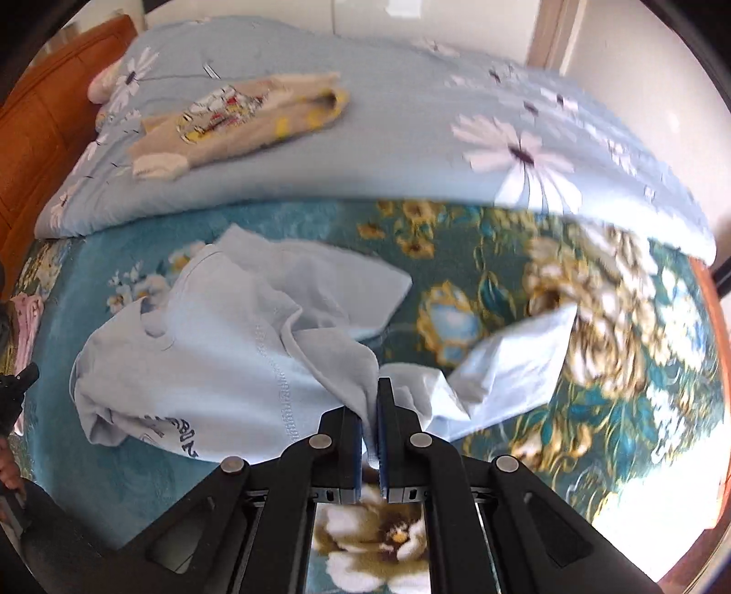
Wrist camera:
Which is nearer to the camera, would you say: point (x=565, y=113) or point (x=470, y=381)?
point (x=470, y=381)

Which is nearer to the camera, would you say: point (x=182, y=438) or point (x=396, y=238)?
point (x=182, y=438)

Which is nearer to the camera, would you say: point (x=537, y=198) or point (x=519, y=408)?
point (x=519, y=408)

please estimate depth for point (x=258, y=209)
Give it in cm. A rough figure will do.
roughly 34 cm

Distance from point (x=182, y=438) to point (x=537, y=198)? Give it in cm. A rough figure will do.
roughly 46 cm

